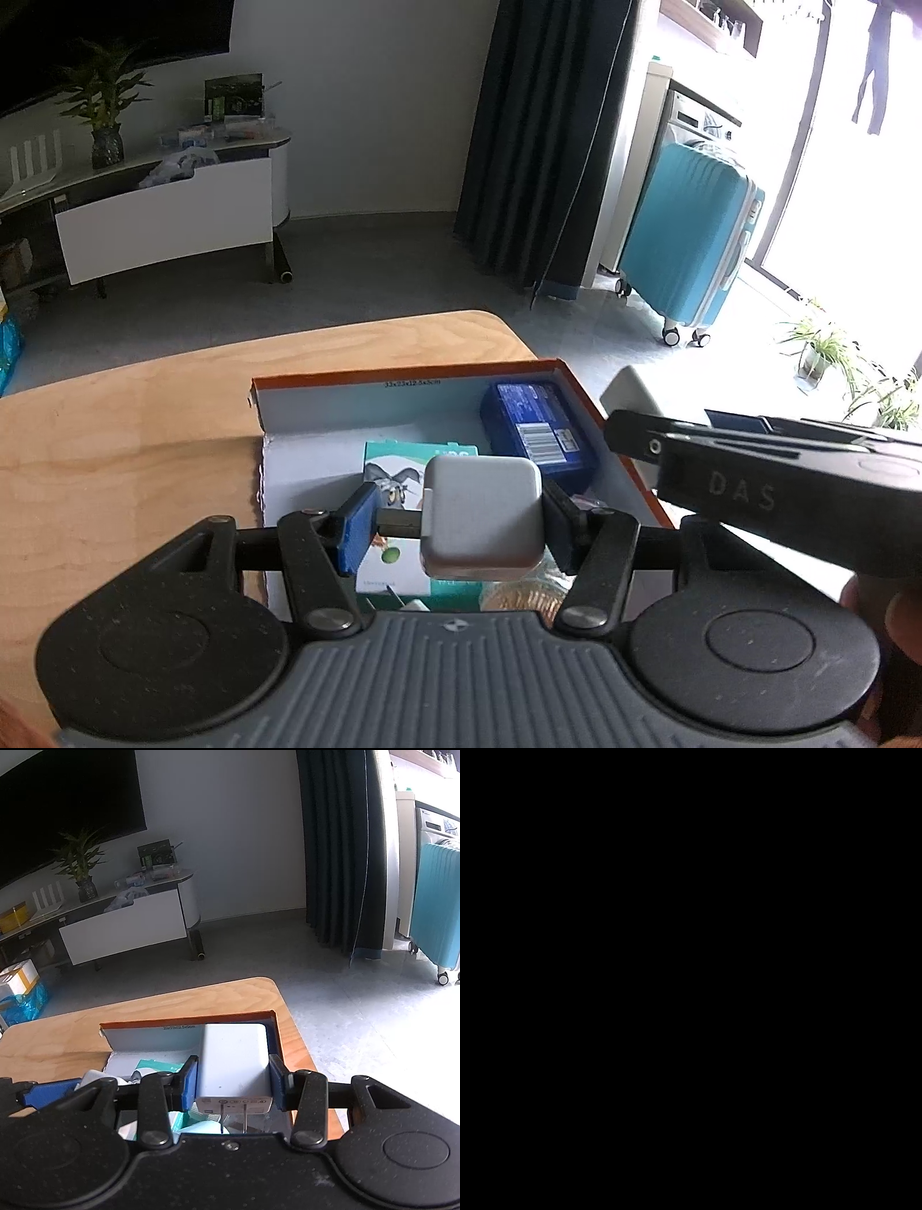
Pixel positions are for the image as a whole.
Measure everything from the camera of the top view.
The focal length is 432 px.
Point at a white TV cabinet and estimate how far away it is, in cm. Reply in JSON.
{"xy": [168, 219], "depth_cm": 77.1}
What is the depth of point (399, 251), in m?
1.379
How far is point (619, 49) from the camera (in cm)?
78.0
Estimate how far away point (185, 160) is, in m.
0.758
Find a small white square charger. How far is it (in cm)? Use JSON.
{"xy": [484, 518], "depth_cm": 12.2}
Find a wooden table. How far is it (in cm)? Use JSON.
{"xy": [116, 459], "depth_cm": 22.9}
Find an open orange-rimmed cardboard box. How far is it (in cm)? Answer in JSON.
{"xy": [403, 375], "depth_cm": 27.9}
